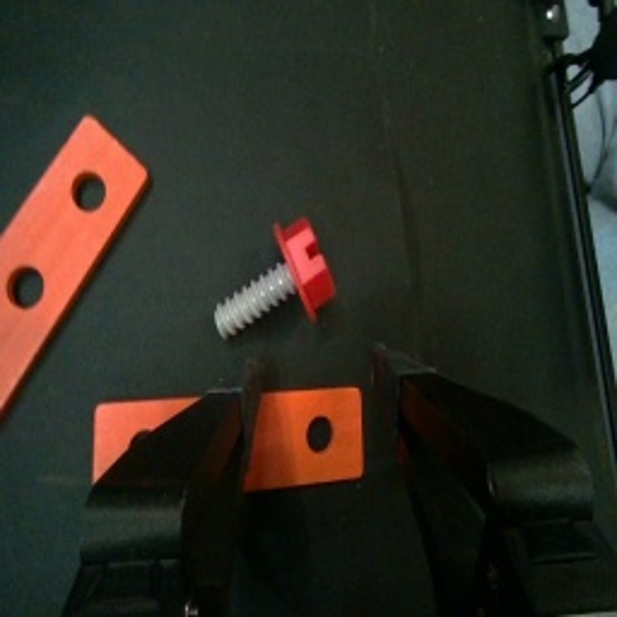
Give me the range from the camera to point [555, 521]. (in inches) 2.8
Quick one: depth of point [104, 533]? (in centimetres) 6.8
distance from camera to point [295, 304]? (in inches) 6.6
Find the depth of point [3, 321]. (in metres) 0.141
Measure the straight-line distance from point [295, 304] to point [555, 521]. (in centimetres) 11.6
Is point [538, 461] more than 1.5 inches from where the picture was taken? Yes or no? Yes.
